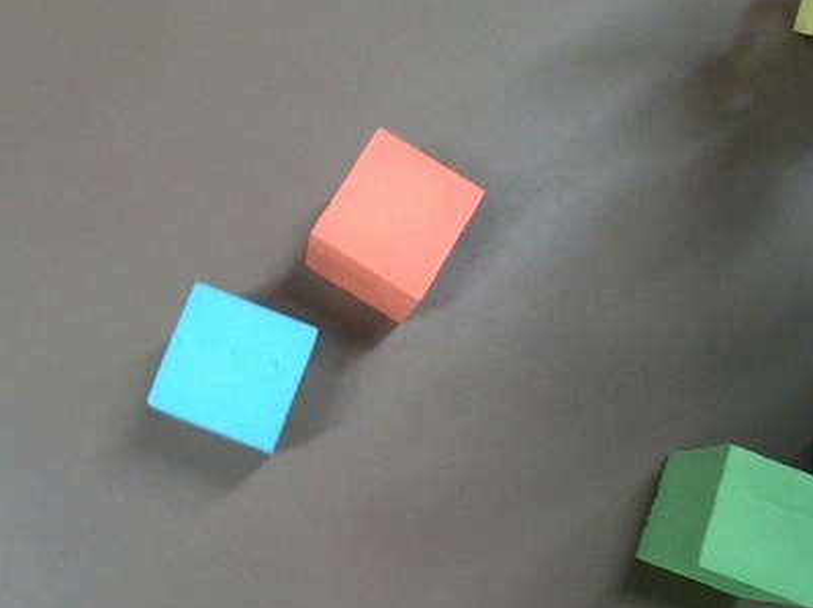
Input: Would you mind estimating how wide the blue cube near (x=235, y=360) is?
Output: 60mm
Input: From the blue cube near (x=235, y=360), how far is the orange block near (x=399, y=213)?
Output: 102mm
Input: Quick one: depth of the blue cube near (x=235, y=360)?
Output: 354mm
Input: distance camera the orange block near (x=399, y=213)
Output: 369mm
